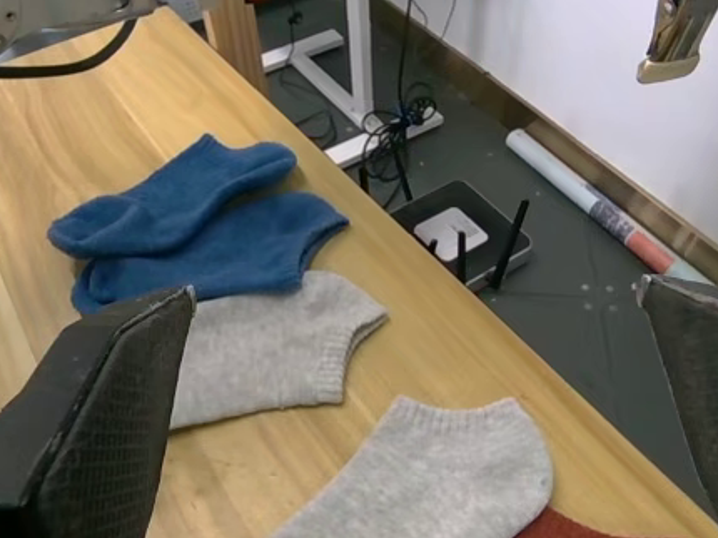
> How far back is the point at column 523, row 522 relative to the point at column 146, row 480, as seen by the camera? I need it in centimetres. Round it. Tell me briefly.
Estimated 23 centimetres.
> Can you tell how far the point at column 426, row 385 is from the camera? I need it in centimetres. Round it. Tell me briefly.
38 centimetres from the camera.
> Ranking the point at column 50, row 498 and the point at column 262, row 199 by distance from the camera, which comes out farther? Tell me briefly.
the point at column 262, row 199
> Measure the straight-line distance from the point at column 50, row 498 to the point at column 426, row 385. I need it in centimetres. Round it. Tell me briefly.
It's about 33 centimetres.
> Work out how far the point at column 257, row 254 is from the camera's viewpoint. I need it in centimetres. Round it. Tell me briefly.
Estimated at 44 centimetres.
